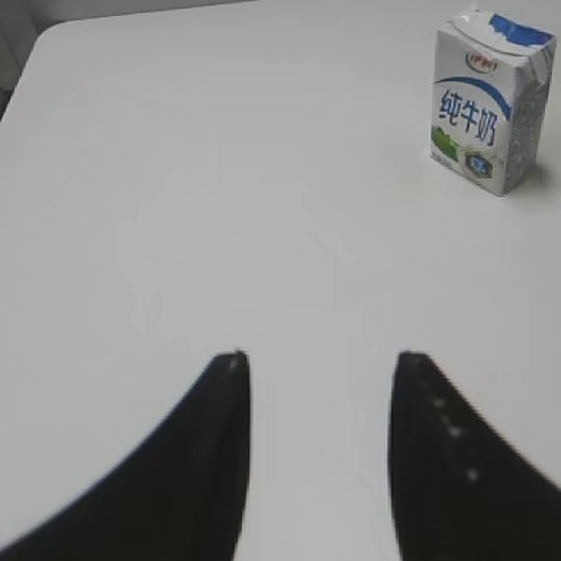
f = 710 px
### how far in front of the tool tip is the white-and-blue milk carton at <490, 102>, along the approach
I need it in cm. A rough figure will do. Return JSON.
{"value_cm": 32}

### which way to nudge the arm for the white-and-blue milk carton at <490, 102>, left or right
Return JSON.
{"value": "right"}

